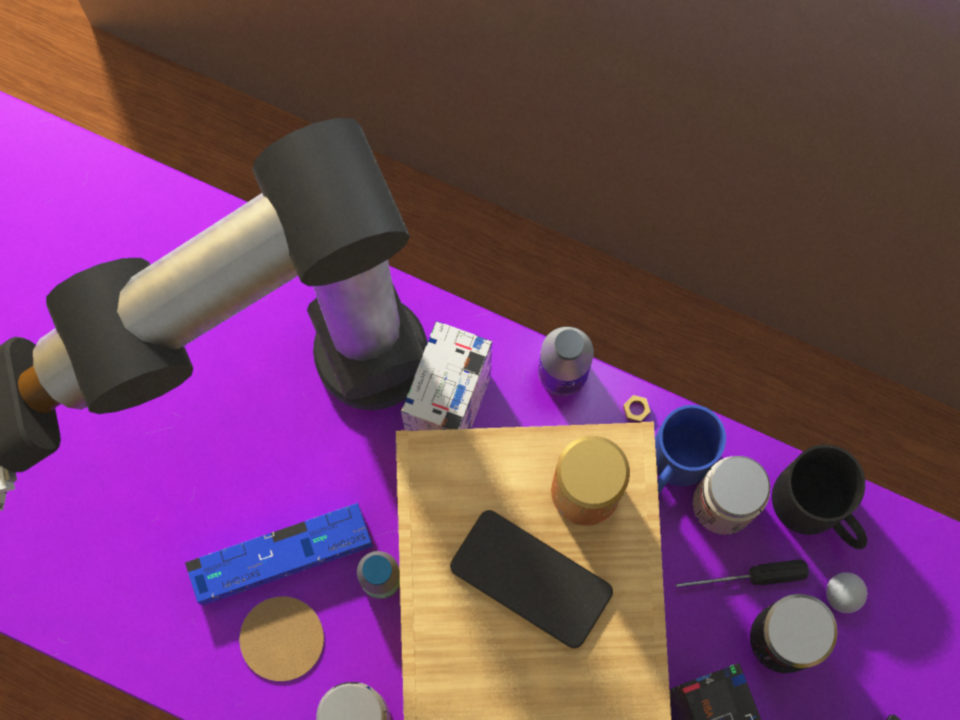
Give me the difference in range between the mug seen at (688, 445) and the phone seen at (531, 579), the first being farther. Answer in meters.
0.27 metres
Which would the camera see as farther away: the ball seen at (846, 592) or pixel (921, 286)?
Pixel (921, 286)
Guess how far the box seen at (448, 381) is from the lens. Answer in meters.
1.89 metres
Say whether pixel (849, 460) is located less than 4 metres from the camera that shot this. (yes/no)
Yes
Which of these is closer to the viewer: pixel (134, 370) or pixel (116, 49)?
Pixel (134, 370)
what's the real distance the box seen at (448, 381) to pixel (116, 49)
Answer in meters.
1.31 metres
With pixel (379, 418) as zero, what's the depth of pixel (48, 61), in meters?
0.91 metres
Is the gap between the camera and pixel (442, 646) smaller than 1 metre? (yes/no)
No
